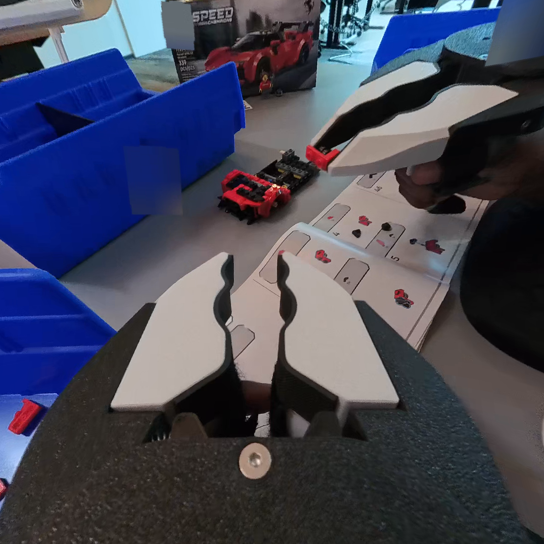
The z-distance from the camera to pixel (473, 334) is 7.5 inches.
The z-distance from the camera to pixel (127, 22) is 144.3 inches.
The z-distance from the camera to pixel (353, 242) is 9.9 inches.
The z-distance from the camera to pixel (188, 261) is 9.6 inches.
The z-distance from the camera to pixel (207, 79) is 10.6 inches.
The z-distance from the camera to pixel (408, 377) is 2.8 inches.
